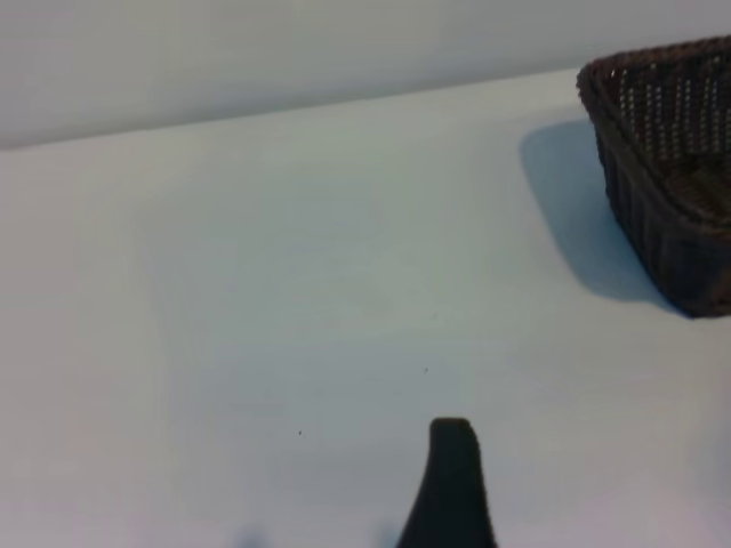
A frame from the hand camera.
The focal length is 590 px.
Query: whether the surface at x=668, y=127 is farther from the viewer than the surface at x=298, y=349
Yes or no?
Result: yes
Query: Do you think the surface at x=530, y=510 or the surface at x=527, y=83 is closer to the camera?
Result: surface at x=530, y=510
Query: Camera-to-surface at x=487, y=182 range? [inches] Just the number.
Result: 13
Query: distance from camera to the surface at x=584, y=214? [inches] Just the number.
Result: 12
Query: Camera distance of the surface at x=351, y=214? [inches] Just the number.
Result: 13
